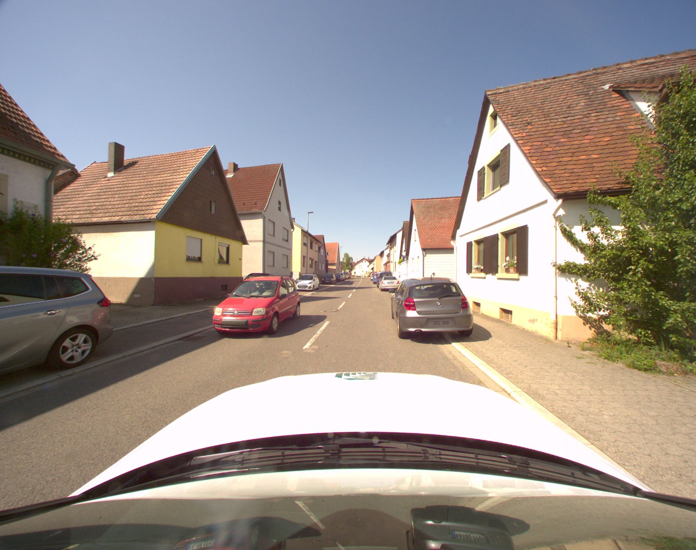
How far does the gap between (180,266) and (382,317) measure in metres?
9.92

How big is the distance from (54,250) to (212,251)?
316 inches

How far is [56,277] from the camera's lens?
415cm

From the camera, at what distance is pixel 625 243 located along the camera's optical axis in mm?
4460

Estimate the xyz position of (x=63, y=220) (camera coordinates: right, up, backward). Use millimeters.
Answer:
(-7792, 1417, -7006)

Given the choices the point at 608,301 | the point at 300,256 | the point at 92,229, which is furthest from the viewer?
the point at 300,256

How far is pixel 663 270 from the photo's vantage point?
443 centimetres

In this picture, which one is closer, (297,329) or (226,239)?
(297,329)

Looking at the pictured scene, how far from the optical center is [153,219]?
1069 cm

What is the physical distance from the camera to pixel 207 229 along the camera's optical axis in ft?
46.6

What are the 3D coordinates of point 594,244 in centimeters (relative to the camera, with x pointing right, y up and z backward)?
(487, 57, -524)

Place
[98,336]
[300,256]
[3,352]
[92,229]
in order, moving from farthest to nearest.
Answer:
[300,256] > [92,229] > [98,336] > [3,352]

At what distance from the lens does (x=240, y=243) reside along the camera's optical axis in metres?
17.8

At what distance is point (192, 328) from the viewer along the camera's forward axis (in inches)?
293

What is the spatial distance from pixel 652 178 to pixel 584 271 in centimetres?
192

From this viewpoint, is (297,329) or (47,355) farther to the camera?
(297,329)

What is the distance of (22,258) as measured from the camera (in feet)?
21.1

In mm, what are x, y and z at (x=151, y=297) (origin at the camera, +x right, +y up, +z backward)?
(-8354, -983, -10790)

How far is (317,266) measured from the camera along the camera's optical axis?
4655 cm

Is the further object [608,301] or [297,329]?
[297,329]

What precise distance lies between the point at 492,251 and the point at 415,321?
4.81 m

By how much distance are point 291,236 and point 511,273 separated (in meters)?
25.3

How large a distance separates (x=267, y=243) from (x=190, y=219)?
950 centimetres
